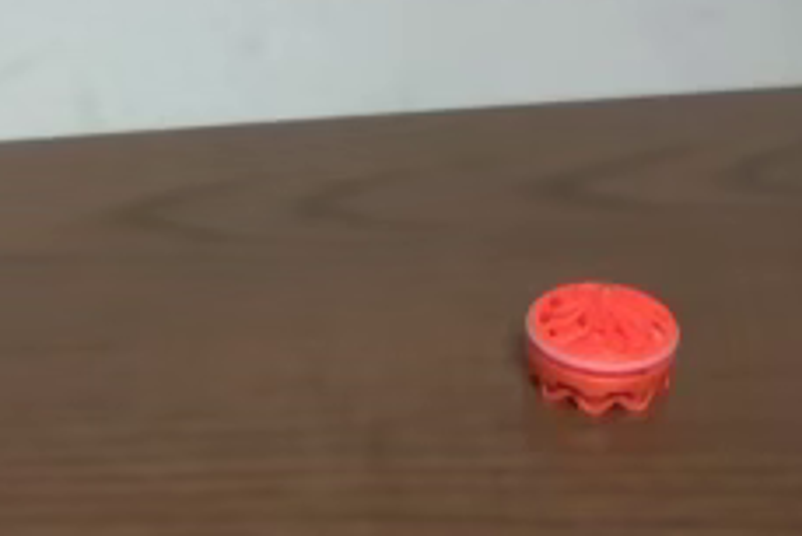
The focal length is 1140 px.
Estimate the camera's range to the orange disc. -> 15.4 inches.
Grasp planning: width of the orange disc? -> 1.9 inches.
